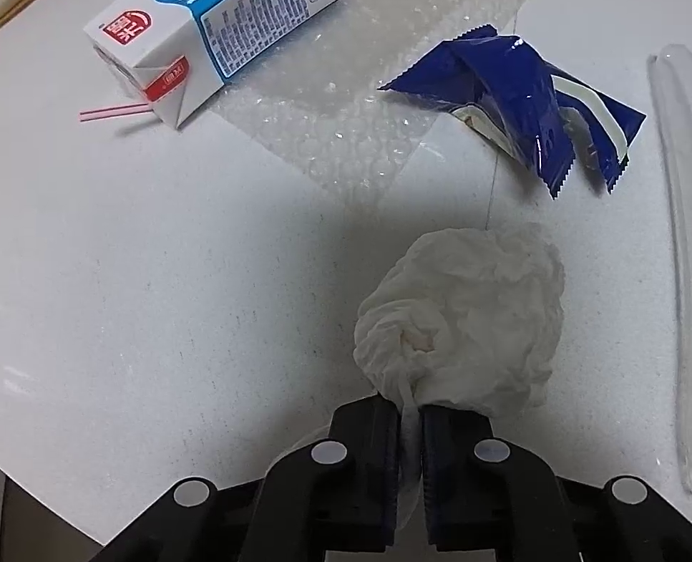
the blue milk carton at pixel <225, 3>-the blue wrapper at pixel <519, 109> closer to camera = the blue wrapper
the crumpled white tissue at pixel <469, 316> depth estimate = 9 cm
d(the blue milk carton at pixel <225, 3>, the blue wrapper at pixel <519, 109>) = 12 cm
